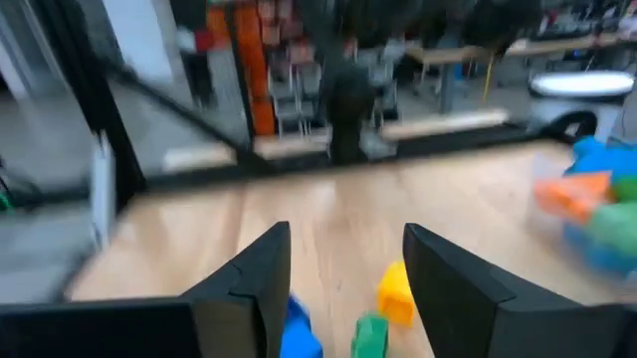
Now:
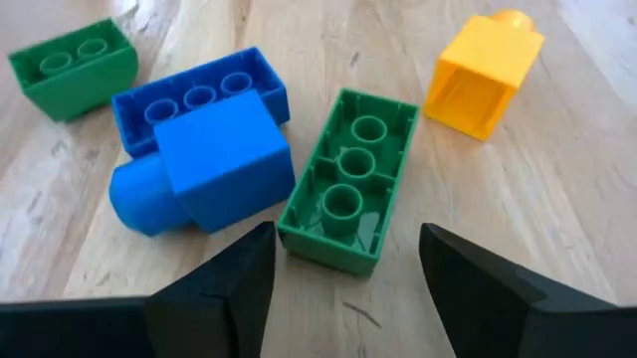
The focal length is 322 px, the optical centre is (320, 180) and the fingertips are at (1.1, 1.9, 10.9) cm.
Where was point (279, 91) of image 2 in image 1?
[306, 313]
